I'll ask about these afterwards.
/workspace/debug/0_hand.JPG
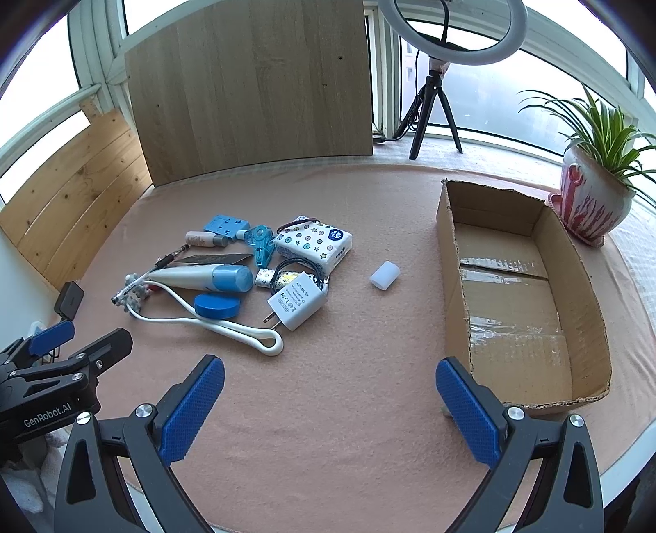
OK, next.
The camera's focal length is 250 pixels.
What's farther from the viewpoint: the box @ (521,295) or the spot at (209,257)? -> the spot at (209,257)
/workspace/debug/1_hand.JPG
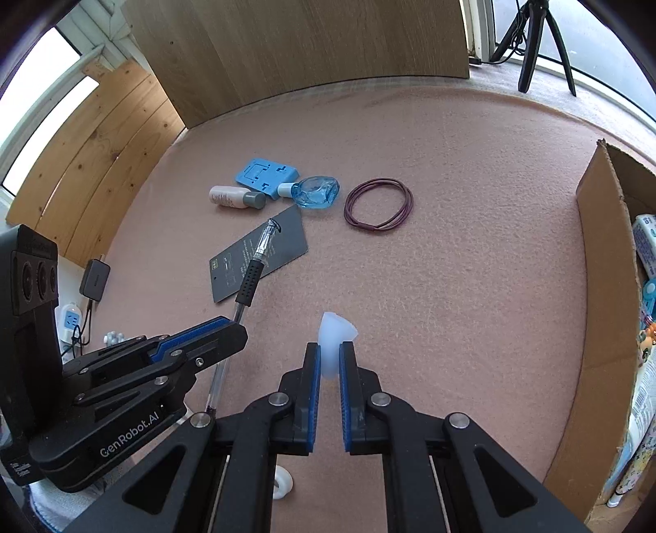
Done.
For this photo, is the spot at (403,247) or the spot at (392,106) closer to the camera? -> the spot at (403,247)
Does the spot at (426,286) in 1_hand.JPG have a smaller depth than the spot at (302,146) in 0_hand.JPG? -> yes
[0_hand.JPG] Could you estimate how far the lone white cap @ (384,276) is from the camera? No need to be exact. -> 26 cm
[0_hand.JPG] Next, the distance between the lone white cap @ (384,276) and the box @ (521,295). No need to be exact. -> 17 cm
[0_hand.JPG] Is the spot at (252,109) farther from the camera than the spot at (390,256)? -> yes
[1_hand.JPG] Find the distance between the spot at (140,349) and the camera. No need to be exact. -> 12 cm
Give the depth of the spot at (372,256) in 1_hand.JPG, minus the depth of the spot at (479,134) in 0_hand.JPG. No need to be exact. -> -32 cm
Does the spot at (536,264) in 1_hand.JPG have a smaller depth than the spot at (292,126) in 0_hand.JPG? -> yes
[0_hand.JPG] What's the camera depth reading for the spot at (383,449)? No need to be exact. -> 17 cm
